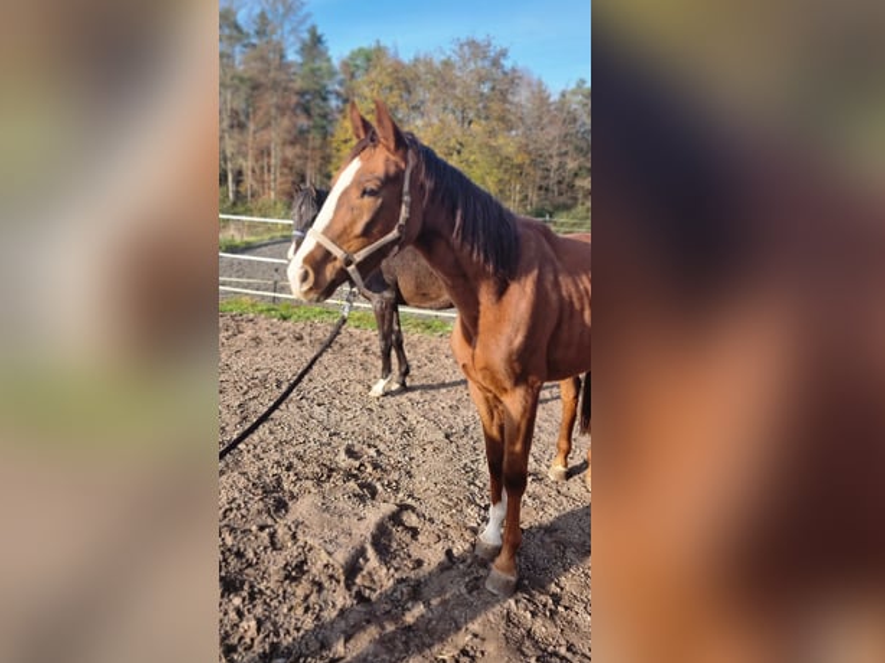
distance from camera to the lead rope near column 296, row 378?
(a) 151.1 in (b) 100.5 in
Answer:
b
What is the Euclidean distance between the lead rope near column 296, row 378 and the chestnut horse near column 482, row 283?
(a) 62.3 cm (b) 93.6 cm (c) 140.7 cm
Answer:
b
